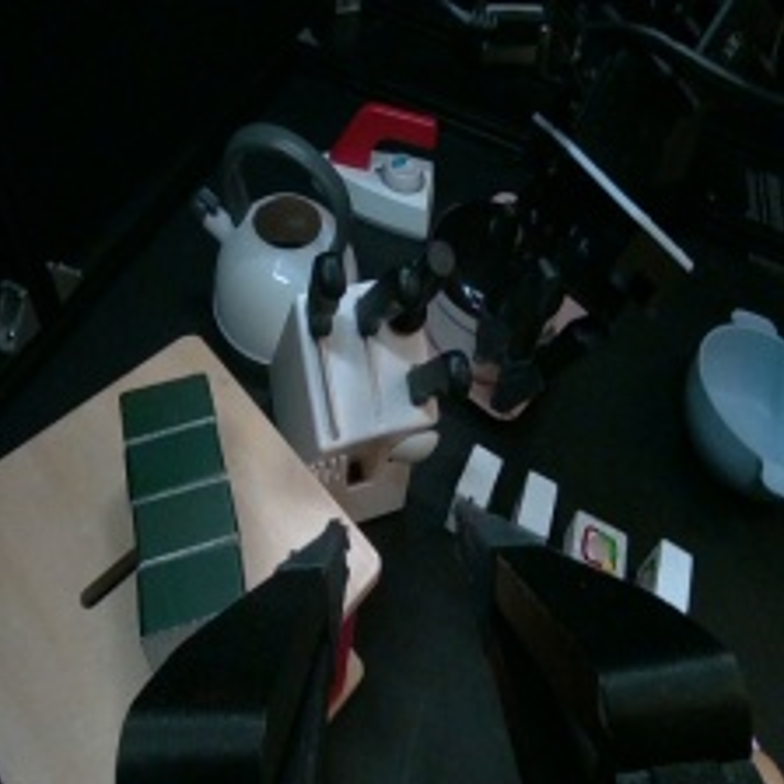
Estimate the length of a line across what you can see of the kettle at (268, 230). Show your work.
True size ≈ 12.2 cm
Edge pixels: (213, 284), (335, 168)
Size in the image = √((335 − 213)² + (284 − 168)²) = 168 px
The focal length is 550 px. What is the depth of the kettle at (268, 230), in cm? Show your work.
Depth = focal length × true size ÷ size in the image = 550 × 12.2 ÷ 168 = 39.9 cm
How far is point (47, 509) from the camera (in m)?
0.24
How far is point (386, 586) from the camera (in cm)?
37.5
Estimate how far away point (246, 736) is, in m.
0.07
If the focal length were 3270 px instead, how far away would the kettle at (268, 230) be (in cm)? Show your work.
Depth = focal length × true size ÷ size in the image = 3270 × 12.2 ÷ 168 = 237.5 cm
